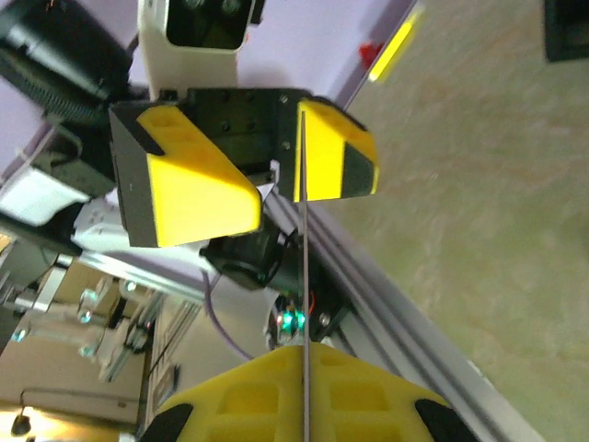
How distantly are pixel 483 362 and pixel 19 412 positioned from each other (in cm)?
350.5

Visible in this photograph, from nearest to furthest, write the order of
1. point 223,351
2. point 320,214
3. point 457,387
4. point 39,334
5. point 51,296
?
1. point 457,387
2. point 320,214
3. point 223,351
4. point 51,296
5. point 39,334

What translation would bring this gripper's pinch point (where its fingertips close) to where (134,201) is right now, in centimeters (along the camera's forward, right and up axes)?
(4.2, -6.3, 4.4)

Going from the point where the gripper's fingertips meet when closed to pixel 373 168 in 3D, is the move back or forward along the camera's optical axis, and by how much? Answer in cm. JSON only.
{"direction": "forward", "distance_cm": 7.2}

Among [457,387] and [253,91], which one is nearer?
[253,91]

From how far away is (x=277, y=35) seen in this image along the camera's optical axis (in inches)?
26.03

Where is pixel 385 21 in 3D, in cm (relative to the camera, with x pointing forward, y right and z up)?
(70.1, 17.4, 39.4)

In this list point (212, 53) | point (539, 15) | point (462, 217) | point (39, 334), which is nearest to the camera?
point (212, 53)

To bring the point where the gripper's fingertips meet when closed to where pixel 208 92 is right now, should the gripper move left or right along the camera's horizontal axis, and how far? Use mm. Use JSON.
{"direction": "left", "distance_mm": 46}

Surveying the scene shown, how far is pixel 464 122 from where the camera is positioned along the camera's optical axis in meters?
0.387

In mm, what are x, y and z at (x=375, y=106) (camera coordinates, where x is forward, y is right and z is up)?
(561, 124, 181)

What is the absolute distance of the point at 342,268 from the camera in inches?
18.04

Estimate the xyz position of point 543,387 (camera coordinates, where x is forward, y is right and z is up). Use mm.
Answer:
(226, 157, -106)

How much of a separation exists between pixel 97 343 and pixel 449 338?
4.128 feet

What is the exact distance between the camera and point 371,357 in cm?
35.4

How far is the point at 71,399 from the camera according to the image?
9.288ft

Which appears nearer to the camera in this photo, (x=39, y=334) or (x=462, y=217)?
(x=462, y=217)

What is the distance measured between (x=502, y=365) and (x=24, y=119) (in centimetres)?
75.8

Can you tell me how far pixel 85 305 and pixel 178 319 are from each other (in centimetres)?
43.6

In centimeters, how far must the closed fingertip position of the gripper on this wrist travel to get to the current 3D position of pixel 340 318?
33.3

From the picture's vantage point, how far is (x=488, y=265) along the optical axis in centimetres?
29.3

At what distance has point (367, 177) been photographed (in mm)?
169

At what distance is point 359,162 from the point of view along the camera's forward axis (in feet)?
0.556

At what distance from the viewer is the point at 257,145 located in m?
0.209

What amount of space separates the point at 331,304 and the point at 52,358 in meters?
3.232

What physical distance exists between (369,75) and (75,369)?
10.805 feet
